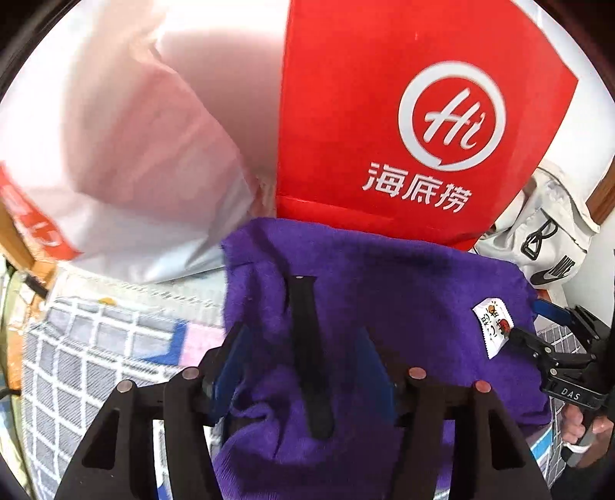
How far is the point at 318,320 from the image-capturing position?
0.185 m

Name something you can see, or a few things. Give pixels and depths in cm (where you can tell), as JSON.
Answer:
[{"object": "red paper bag", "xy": [403, 115], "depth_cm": 11.3}, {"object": "white plastic bag", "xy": [127, 153], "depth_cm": 7.6}, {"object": "purple fleece cloth", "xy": [384, 300], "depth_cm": 20.1}, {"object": "black strap", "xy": [307, 346], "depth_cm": 17.3}, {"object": "white tomato label", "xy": [494, 327], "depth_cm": 19.8}, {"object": "checked blanket", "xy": [95, 346]}]

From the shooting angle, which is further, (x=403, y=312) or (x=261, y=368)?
(x=403, y=312)

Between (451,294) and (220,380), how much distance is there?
234 mm

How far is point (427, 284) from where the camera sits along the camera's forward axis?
216mm

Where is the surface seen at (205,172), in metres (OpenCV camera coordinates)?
(-0.063, -0.061, 0.134)

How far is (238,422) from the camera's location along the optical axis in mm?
117

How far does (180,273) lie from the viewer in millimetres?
169

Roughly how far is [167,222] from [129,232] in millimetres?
25

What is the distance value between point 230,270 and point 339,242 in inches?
3.60

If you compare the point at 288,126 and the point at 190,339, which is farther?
the point at 190,339

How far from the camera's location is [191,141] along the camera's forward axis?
0.371 ft

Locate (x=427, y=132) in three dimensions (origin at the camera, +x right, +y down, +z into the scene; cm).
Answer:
(8.0, -8.7, 11.9)

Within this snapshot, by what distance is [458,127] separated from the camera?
10.9 centimetres

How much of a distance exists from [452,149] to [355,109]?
7.5cm

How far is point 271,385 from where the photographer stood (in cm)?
14.2

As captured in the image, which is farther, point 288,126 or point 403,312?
point 403,312

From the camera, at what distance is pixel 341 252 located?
0.200m
